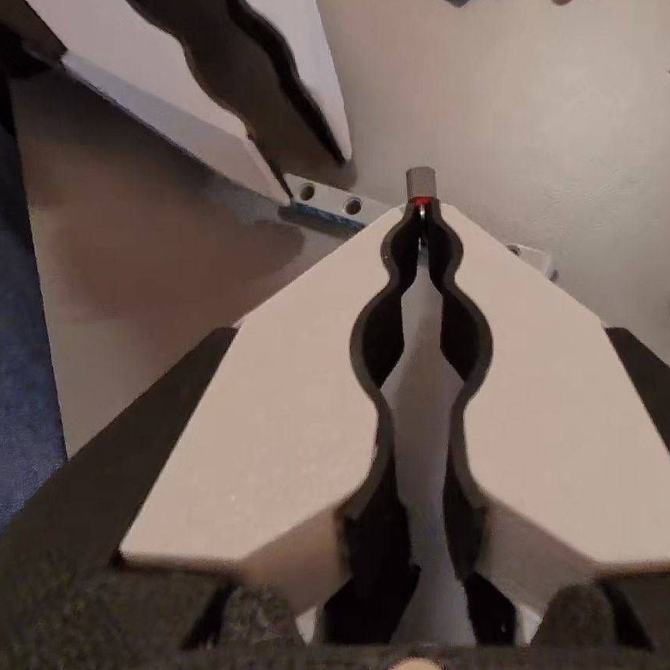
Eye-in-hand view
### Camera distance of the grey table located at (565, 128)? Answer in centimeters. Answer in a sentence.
The grey table located at (565, 128) lies at roughly 16.8 centimeters from the camera.

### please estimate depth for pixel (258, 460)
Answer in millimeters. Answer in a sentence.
The camera is separated from pixel (258, 460) by 77 millimeters.

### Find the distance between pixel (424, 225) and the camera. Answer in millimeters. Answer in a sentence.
From the viewpoint of this photo, pixel (424, 225) is 137 millimeters away.

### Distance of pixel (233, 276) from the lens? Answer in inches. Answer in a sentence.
Pixel (233, 276) lies at roughly 7.8 inches from the camera.

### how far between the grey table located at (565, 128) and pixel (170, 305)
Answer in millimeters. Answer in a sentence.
The Euclidean distance from the grey table located at (565, 128) to pixel (170, 305) measures 132 millimeters.

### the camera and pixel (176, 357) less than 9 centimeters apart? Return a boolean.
False

